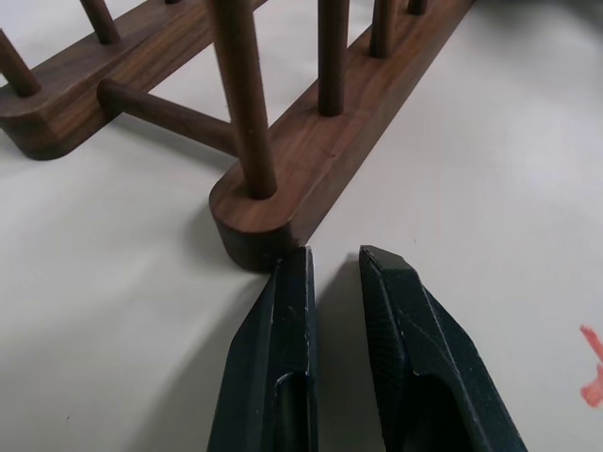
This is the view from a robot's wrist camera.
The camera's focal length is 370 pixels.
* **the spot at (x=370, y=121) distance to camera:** 12 centimetres
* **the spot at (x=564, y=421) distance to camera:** 8 centimetres
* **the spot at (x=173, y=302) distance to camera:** 10 centimetres
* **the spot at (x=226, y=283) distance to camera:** 10 centimetres
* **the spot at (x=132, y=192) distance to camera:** 12 centimetres
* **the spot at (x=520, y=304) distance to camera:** 10 centimetres
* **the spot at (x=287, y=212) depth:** 9 centimetres
